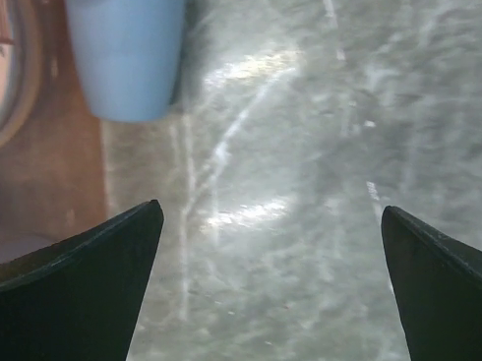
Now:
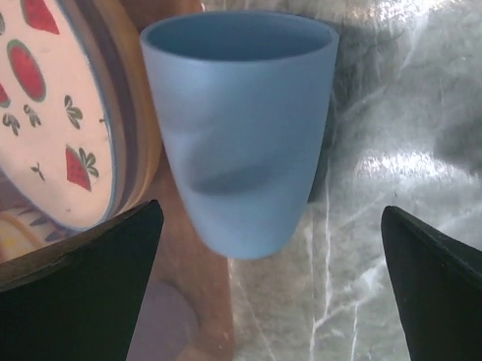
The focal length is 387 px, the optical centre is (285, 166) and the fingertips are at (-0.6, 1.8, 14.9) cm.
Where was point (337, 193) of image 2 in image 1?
[191, 90]
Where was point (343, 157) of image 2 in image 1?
[194, 63]
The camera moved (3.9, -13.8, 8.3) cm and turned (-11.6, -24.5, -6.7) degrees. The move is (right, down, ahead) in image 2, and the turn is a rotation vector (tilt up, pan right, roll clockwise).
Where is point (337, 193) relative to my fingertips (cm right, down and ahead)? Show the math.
Match in image 1: (191, 90)
Lens distortion: small
Without the rotation = (191, 90) rotated by (11.6, 24.5, 6.7) degrees = (374, 3)
Shift in y = 3 - 193 = -190 px
Pixels from centre = 3 - 166 = -163 px
Depth = (focal length × move down - pixels from centre × move ahead) / shift = (387 × (-13.8) - (-163) × 8.3) / (-190) = (-5340.6 - (-1352.9)) / (-190) = -3987.7 / (-190) = 21.0 cm
Right of the camera = (x - centre x) × depth / focal length = (337 - 285) × 21.0 / 387 = 2.8 cm
Down from the camera = (y - centre y) × depth / focal length = (193 - 166) × 21.0 / 387 = 1.5 cm
From the fingertips = (right, down, depth) - fingertips = (2.8, 1.5, 21.0) - (-0.6, 1.8, 14.9) = (3.4, -0.3, 6.1) cm
Between the fingers? no
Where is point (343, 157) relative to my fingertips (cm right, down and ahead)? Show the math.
Match in image 1: (194, 63)
Lens distortion: small
Without the rotation = (194, 63) rotated by (11.6, 24.5, 6.7) degrees = (381, -29)
Shift in y = -29 - 157 = -186 px
Pixels from centre = -29 - 166 = -195 px
Depth = (focal length × move down - pixels from centre × move ahead) / shift = (387 × (-13.8) - (-195) × 8.3) / (-186) = (-5340.6 - (-1618.5)) / (-186) = -3722.1 / (-186) = 20.0 cm
Right of the camera = (x - centre x) × depth / focal length = (343 - 285) × 20.0 / 387 = 3.0 cm
Down from the camera = (y - centre y) × depth / focal length = (157 - 166) × 20.0 / 387 = -0.5 cm
From the fingertips = (right, down, depth) - fingertips = (3.0, -0.5, 20.0) - (-0.6, 1.8, 14.9) = (3.6, -2.3, 5.1) cm
Between the fingers? no
